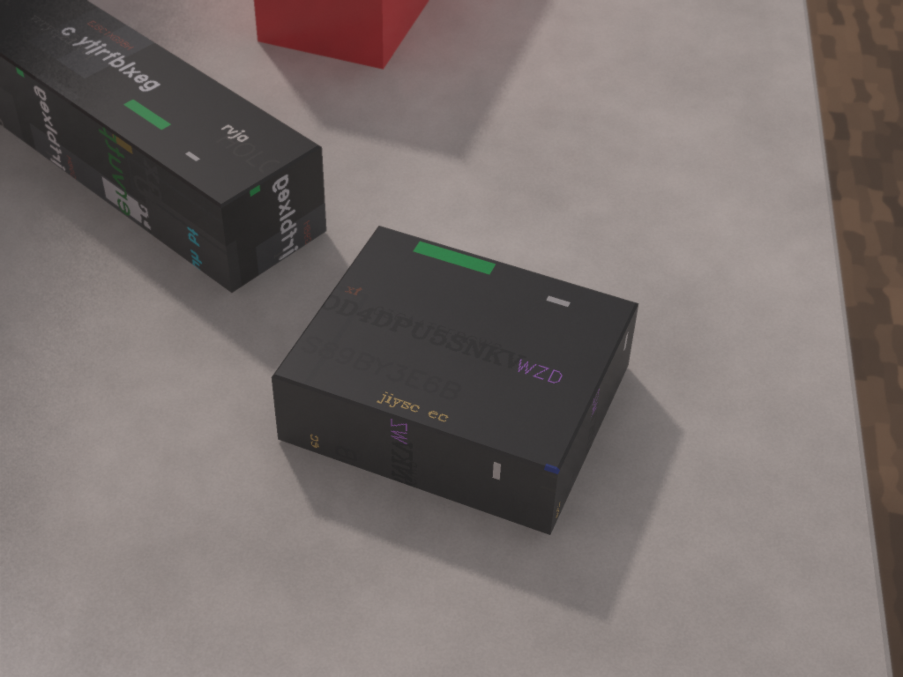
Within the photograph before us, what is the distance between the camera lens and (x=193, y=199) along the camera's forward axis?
1.398 ft

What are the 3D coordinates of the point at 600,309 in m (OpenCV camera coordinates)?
(0.043, -0.008, 0.401)

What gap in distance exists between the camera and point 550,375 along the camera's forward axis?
1.255ft

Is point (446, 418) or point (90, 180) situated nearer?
point (446, 418)

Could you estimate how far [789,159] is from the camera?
1.635 ft

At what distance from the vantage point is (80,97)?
453mm

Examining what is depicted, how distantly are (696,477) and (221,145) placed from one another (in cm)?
18.0

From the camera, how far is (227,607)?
360mm

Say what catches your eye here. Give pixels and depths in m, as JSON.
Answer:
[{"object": "box", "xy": [457, 376], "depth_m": 0.381}]

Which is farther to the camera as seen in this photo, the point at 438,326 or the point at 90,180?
the point at 90,180

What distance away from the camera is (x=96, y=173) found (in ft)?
1.53

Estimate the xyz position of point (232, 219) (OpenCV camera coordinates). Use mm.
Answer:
(-68, -37, 423)

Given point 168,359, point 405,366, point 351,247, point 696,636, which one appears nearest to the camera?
point 696,636

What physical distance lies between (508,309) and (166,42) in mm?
220

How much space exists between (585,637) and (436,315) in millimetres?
102

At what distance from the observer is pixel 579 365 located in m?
0.39

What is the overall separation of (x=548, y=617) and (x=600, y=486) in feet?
0.15

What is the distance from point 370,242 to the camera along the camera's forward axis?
41.9 centimetres
